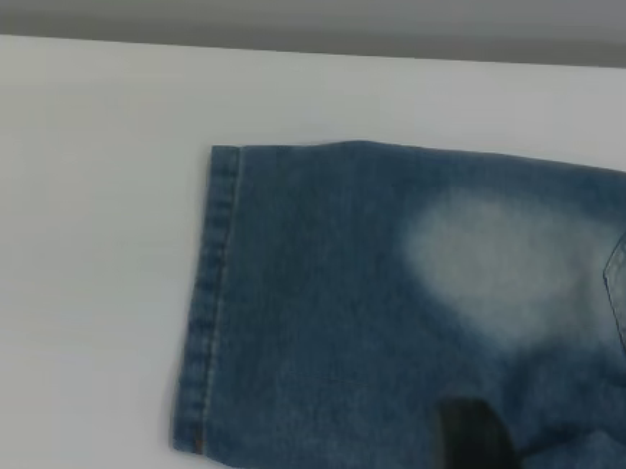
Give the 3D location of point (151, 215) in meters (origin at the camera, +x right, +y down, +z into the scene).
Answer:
(-0.092, -0.011, 0.500)

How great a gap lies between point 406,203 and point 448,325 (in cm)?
7.9

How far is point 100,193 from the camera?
501mm

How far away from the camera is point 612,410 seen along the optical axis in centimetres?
48.0

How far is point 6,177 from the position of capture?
494 mm

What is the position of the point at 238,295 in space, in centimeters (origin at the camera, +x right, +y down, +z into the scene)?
(-4.1, 3.3, 47.9)

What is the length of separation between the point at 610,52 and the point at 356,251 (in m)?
0.325

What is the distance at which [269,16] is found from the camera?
25.01 inches

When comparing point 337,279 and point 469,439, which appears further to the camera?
point 337,279

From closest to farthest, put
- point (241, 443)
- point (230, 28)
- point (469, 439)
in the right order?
point (469, 439) < point (241, 443) < point (230, 28)

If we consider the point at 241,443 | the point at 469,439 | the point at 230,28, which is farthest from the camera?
the point at 230,28

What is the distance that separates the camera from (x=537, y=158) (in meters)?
0.564

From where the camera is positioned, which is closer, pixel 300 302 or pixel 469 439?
pixel 469 439

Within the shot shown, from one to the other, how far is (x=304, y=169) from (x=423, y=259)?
0.088 m

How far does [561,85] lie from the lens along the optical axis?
0.614 meters

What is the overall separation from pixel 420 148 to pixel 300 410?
191mm

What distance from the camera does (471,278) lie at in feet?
1.669

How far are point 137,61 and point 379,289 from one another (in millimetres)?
210

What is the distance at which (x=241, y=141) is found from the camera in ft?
1.762

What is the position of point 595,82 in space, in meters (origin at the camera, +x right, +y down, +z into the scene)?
(0.194, -0.104, 0.622)

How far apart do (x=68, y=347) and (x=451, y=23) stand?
14.67 inches

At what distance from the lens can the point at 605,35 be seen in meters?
0.684
